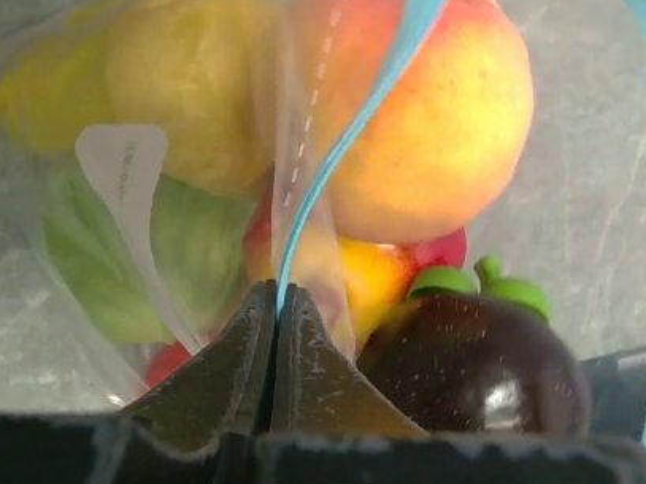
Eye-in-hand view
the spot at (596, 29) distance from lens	50.0 cm
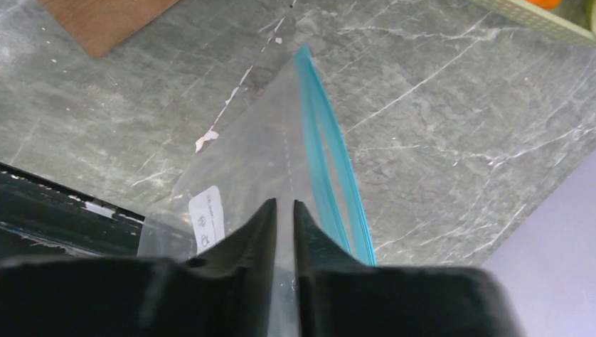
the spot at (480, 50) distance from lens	39.7 cm
